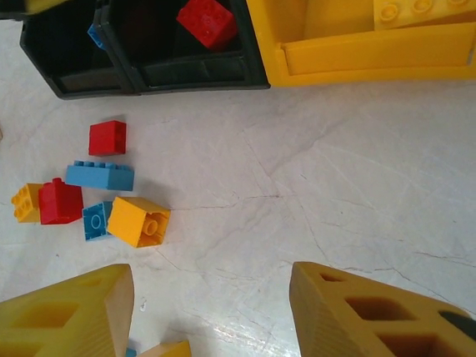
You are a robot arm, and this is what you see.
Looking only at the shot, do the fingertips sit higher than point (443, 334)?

Yes.

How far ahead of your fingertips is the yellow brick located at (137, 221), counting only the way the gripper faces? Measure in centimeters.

Measured along the approach axis, the fingertips are short of the yellow brick located at (137, 221) by 14.7 centimeters.

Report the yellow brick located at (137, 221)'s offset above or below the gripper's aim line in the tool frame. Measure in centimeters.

The up/down move of the end effector in its own frame that lines it up with the yellow brick located at (137, 221) is 9.1 centimeters down.

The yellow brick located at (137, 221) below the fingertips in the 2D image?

No.

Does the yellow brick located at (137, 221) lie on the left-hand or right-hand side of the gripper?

Measured against the claw, the yellow brick located at (137, 221) lies left.

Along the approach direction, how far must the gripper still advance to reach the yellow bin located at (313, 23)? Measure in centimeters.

The axial distance from the jaws to the yellow bin located at (313, 23) is 18.4 centimeters.

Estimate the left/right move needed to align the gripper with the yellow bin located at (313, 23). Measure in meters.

The side offset from the fingertips to the yellow bin located at (313, 23) works out to 0.075 meters right.

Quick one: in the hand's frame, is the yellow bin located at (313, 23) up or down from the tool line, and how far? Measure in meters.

For the arm to point straight at the yellow bin located at (313, 23), its up/down shift in the gripper's own frame is 0.056 meters up.

